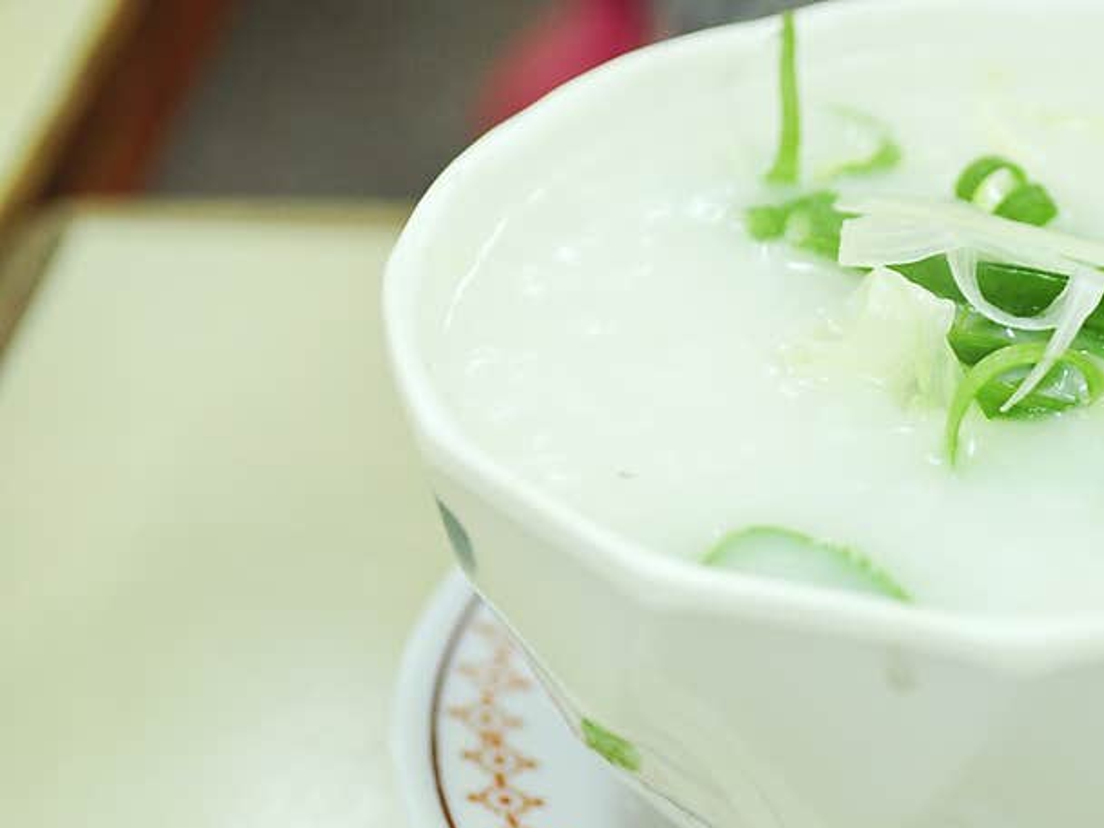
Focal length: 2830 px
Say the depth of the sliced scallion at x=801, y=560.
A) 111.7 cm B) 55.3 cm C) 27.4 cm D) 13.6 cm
C

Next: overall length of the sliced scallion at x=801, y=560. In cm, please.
1.9 cm

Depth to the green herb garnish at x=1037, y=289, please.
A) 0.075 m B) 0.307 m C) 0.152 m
B

